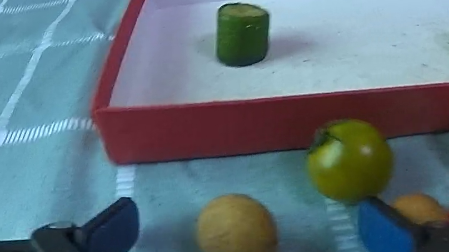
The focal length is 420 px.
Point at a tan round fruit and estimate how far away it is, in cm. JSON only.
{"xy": [237, 232], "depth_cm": 13.2}
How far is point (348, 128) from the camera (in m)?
0.152
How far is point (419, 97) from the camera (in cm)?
17.5
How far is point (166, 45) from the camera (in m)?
0.274
